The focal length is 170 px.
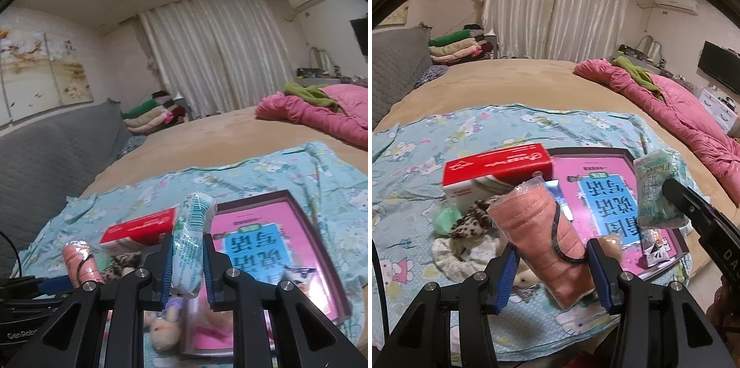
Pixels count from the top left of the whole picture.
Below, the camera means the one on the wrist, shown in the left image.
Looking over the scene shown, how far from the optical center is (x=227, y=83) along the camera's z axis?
94.94 inches

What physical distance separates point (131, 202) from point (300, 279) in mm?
562

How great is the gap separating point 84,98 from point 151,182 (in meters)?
1.578

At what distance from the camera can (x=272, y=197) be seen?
0.356 meters

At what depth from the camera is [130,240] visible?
1.002 ft

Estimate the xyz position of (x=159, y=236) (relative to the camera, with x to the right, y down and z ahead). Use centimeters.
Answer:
(-4.4, 9.3, 29.7)

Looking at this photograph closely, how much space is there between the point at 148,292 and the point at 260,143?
75.0 cm

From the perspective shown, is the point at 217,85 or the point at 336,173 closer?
the point at 336,173

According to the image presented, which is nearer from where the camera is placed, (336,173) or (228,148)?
(336,173)

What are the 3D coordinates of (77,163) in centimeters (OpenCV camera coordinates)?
(-71.1, -14.7, 100.4)

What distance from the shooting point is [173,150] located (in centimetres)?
100.6

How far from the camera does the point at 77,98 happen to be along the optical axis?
1.390 m

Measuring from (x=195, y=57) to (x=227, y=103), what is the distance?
0.926 m

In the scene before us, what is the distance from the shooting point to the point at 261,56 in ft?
6.948

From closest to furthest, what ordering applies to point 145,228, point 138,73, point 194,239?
point 194,239
point 145,228
point 138,73

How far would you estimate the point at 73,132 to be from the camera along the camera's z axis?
1058 mm

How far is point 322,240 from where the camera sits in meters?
0.212
